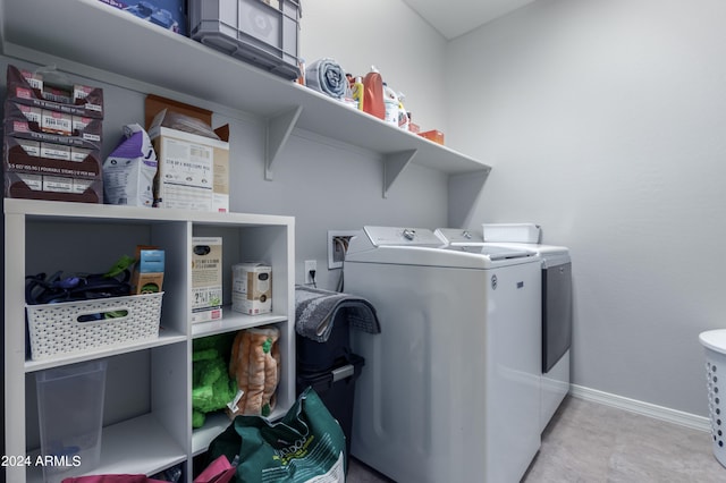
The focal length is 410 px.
range to the white woven basket at (94, 332): 3 ft
depth of the black trash bin at (331, 372): 5 ft
measured distance the black trash bin at (331, 372) to the white woven basket at (94, 332): 2 ft
the plush toy at (210, 376) camera distance: 4 ft
the point at (50, 161) depth (from camera): 3 ft
depth to the point at (714, 201): 6 ft
the point at (17, 365) depth from viewpoint: 3 ft
